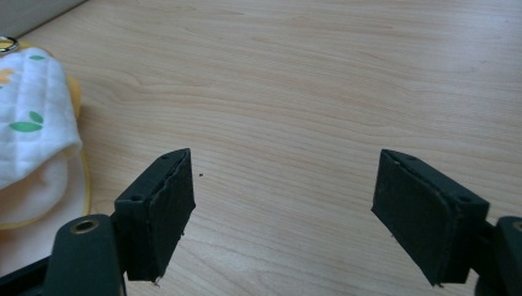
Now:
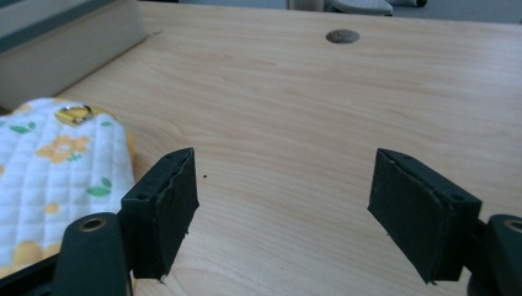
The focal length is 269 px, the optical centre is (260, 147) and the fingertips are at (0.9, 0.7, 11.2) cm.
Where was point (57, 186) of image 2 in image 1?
out of view
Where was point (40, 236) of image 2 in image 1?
out of view
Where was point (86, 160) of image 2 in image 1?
[9, 93]
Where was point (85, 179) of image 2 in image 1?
[7, 113]
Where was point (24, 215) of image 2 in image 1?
out of view
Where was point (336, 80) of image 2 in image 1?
[307, 27]
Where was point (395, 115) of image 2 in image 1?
[367, 56]
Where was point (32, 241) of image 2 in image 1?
out of view
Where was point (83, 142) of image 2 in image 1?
[5, 74]
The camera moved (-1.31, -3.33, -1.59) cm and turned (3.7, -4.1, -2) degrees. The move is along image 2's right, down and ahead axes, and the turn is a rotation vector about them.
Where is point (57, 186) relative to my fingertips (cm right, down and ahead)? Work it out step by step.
Same point in image 1: out of view, so can't triangulate
Estimated depth ~ 15.9 cm
Right of the camera ~ -12.2 cm
Down from the camera ~ 2.3 cm
Offset = (right, down, depth) - fingertips = (-12.2, 2.3, 15.9) - (0.9, 0.7, 11.2) = (-13.1, 1.6, 4.7) cm
Would closing now pinch that exact spot? no
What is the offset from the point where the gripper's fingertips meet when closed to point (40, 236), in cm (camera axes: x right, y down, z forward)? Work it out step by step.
Same point in image 1: out of view, so can't triangulate
Estimated depth ~ 14.3 cm
Right of the camera ~ -11.9 cm
Down from the camera ~ 4.8 cm
Offset = (right, down, depth) - fingertips = (-11.9, 4.8, 14.3) - (0.9, 0.7, 11.2) = (-12.8, 4.1, 3.1) cm
Would closing now pinch that exact spot? no
